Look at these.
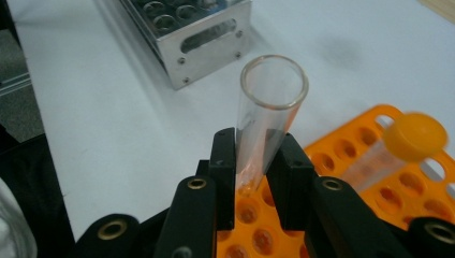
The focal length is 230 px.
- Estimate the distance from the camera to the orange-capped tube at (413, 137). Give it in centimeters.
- Roughly 9.6 cm.
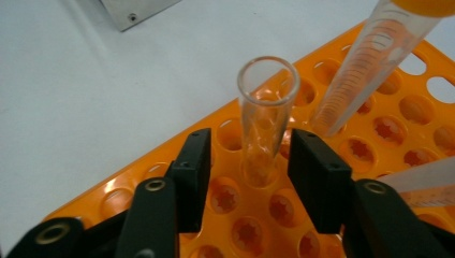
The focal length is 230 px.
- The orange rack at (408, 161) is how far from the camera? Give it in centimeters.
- Roughly 11.8 cm.
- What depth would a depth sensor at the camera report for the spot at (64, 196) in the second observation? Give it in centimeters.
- Roughly 16.2 cm.
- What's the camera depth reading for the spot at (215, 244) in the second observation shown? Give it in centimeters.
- Roughly 10.5 cm.
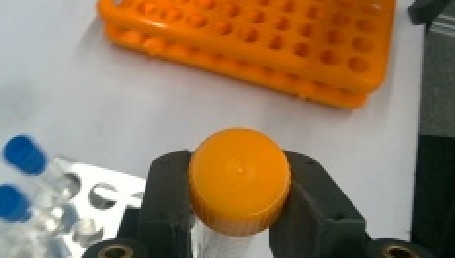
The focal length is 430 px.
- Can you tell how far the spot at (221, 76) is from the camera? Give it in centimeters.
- Roughly 38.9 cm.
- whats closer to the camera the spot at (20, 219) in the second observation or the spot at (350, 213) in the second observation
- The spot at (350, 213) in the second observation.
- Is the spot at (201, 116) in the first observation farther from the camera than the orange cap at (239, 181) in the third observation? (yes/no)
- Yes.
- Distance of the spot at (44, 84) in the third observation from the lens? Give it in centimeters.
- Roughly 36.8 cm.
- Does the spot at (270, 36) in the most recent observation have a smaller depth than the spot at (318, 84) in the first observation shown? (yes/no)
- No.
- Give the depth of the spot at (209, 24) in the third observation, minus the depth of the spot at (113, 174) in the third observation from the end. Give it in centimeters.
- 12.8 cm.
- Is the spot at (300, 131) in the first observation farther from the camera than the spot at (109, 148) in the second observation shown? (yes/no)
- Yes.
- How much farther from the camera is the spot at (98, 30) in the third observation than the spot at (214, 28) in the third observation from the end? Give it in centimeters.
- 16.9 cm.
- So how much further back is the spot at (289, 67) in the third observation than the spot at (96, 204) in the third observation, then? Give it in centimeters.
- Roughly 10.7 cm.
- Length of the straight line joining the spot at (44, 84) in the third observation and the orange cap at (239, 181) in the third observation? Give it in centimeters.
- Roughly 32.5 cm.
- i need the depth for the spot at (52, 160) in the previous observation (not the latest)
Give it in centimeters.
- Roughly 17.2 cm.
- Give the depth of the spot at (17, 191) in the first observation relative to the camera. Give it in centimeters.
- Roughly 32.6 cm.
